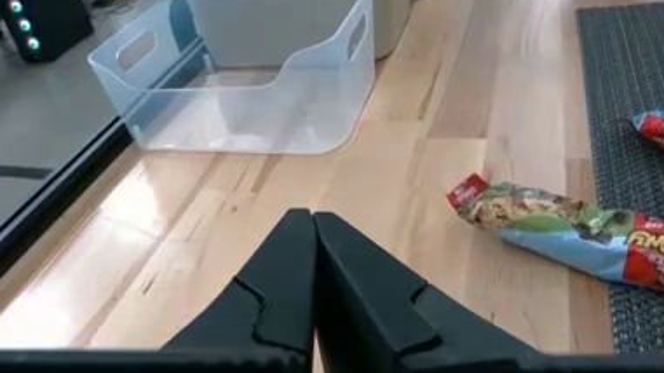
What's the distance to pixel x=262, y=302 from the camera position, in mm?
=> 69 mm
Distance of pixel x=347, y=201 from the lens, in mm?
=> 339 mm
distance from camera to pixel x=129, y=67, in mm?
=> 449 mm
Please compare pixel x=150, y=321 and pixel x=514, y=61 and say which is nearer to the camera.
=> Pixel x=150, y=321
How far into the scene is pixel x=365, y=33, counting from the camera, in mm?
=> 402 mm
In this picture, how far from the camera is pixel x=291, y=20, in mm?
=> 464 mm
